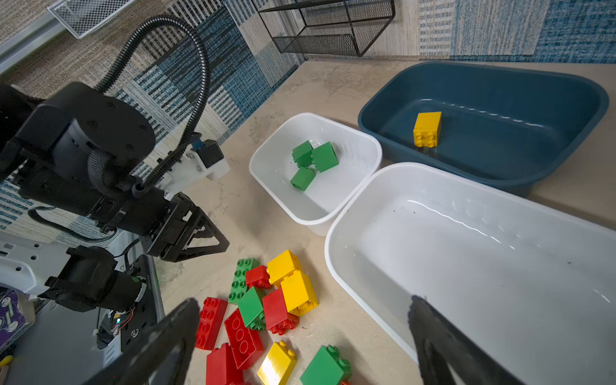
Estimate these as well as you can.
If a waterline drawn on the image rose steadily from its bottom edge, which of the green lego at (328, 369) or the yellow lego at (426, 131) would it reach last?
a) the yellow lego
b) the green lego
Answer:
a)
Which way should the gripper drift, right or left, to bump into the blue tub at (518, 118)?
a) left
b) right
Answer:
b)
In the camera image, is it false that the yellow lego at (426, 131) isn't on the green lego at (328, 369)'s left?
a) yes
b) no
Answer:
b)
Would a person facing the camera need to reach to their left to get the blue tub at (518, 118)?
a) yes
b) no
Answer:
a)
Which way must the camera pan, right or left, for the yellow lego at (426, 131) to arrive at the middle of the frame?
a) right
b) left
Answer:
a)
